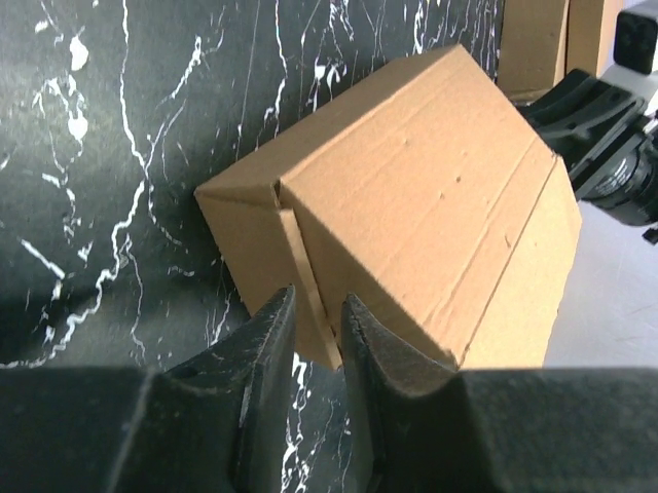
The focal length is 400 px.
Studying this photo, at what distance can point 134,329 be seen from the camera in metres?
0.159

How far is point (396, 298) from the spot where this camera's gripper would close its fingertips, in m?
0.029

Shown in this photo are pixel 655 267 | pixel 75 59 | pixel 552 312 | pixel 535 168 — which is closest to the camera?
pixel 75 59

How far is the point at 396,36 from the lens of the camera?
0.898 ft

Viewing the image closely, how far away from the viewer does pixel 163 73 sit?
0.149 meters

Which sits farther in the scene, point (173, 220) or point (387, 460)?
point (173, 220)

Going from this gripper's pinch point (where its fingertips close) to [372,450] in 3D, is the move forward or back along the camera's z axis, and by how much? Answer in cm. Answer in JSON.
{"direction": "back", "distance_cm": 8.6}

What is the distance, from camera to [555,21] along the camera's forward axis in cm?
41.6

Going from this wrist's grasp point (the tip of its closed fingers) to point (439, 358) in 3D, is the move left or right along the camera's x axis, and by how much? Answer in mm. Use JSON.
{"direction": "right", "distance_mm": 43}

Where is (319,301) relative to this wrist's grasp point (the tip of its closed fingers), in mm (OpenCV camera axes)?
(1, 2, 13)

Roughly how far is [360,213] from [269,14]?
4.25 inches

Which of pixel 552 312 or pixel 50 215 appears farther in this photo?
pixel 552 312

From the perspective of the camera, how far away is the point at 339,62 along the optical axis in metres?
0.231

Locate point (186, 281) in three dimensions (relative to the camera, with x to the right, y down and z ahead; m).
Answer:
(-0.058, 0.014, 0.174)

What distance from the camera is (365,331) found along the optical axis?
0.332ft

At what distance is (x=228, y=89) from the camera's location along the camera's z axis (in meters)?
0.174

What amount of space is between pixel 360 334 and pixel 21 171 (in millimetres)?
111

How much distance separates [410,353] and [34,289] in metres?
0.119

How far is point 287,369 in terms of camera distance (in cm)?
12.7

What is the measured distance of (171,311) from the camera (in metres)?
0.171

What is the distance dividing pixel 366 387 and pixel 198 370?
0.103 ft

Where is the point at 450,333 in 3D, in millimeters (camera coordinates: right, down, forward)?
(47, 30, 145)

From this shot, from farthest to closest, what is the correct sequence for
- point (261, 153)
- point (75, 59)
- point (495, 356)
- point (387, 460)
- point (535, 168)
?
point (535, 168) → point (261, 153) → point (495, 356) → point (75, 59) → point (387, 460)

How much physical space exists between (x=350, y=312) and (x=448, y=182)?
9.5 cm

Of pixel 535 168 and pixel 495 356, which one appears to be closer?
pixel 495 356

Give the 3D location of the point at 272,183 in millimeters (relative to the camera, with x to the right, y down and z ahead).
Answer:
(-17, -22, 137)

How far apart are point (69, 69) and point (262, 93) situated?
3.31 inches
